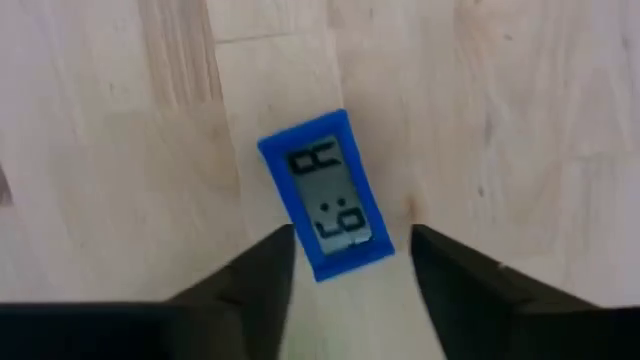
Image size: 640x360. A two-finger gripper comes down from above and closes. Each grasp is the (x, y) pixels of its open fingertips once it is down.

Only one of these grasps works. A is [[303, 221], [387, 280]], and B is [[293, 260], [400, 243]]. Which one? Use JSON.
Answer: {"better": "B", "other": "finger_hits_object"}

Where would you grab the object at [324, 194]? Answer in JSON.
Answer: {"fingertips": [[265, 214], [390, 168]]}

